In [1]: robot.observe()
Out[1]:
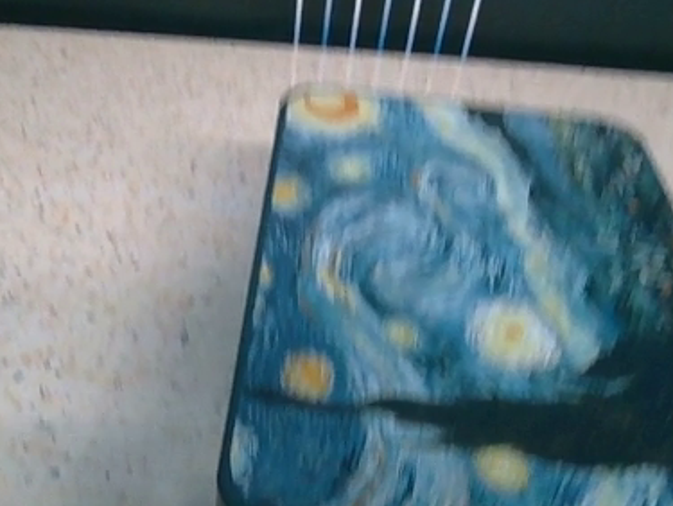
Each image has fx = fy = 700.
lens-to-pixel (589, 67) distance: 48.9 centimeters.
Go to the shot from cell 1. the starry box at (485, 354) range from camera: 17.9 centimeters.
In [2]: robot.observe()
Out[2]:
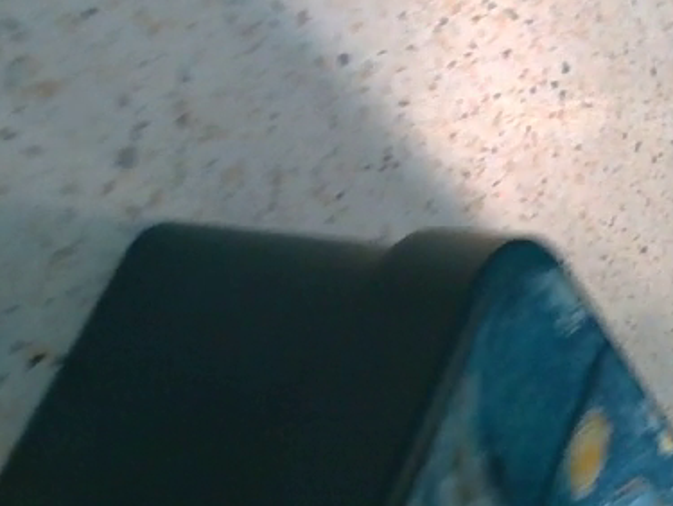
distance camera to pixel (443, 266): 8.6 centimeters.
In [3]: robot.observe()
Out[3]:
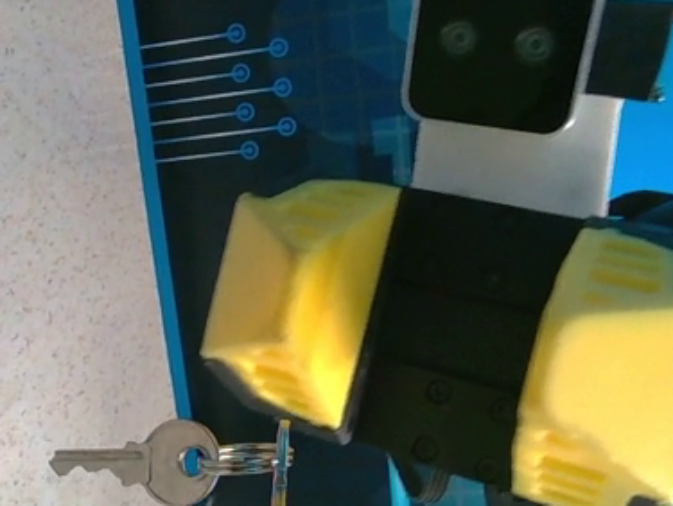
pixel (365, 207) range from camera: 15.0 centimeters.
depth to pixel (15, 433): 39.6 centimeters.
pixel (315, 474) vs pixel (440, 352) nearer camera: Pixel (440, 352).
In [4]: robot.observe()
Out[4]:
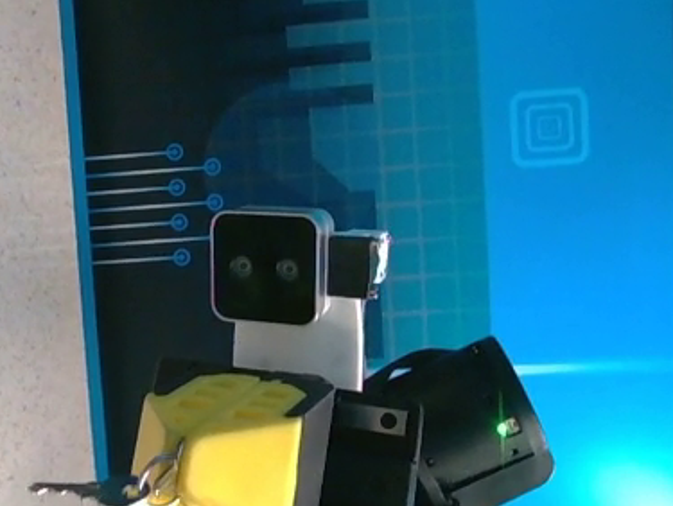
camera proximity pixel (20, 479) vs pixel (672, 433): Pixel (20, 479).
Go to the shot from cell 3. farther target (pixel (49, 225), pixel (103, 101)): Pixel (103, 101).
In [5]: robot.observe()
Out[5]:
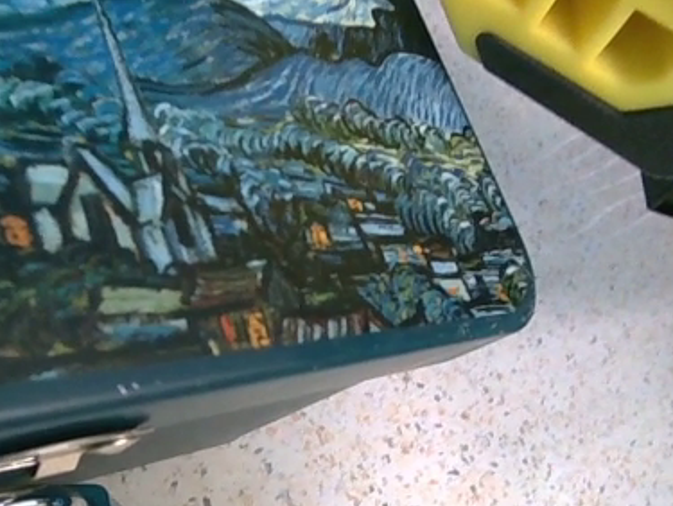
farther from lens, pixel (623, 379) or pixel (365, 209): Pixel (623, 379).
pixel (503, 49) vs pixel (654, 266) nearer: Pixel (503, 49).
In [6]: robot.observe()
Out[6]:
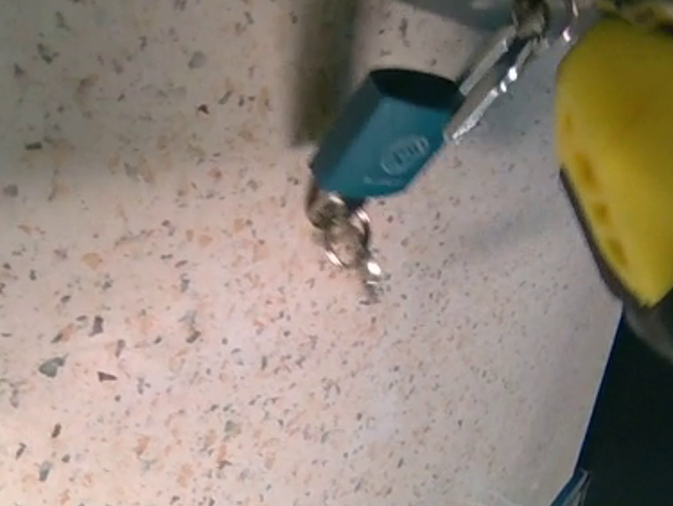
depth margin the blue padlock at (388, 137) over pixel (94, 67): 3.9 centimeters.
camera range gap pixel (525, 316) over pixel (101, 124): 22.1 centimeters.
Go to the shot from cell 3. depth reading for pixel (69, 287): 48.1 centimeters.
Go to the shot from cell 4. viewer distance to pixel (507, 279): 74.8 centimeters.
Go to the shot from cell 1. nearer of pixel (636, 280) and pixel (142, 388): Pixel (636, 280).
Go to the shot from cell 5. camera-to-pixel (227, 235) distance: 6.9 centimeters.
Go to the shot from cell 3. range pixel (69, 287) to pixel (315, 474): 37.8 centimeters.
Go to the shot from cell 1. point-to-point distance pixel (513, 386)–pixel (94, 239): 19.8 centimeters.
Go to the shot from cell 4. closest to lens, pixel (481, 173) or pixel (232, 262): Pixel (232, 262).
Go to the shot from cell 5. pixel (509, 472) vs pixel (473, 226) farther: Pixel (509, 472).
